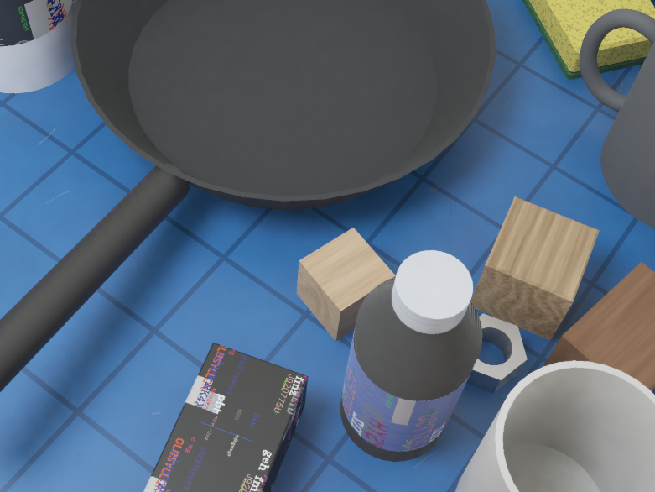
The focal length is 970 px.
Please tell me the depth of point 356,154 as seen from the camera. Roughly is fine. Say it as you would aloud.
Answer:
five hundred sixty millimetres
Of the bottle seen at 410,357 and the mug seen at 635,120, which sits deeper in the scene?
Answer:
the mug
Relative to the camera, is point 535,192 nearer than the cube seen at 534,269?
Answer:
nope
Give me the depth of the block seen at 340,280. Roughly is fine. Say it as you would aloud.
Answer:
four hundred eighty-two millimetres
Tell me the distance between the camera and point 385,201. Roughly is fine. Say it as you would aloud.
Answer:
five hundred fifty millimetres
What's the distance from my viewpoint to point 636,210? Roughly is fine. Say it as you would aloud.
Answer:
five hundred fifty millimetres
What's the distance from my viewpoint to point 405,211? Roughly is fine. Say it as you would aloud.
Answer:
five hundred forty-seven millimetres
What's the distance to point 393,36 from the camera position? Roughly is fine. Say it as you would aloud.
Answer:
six hundred nine millimetres
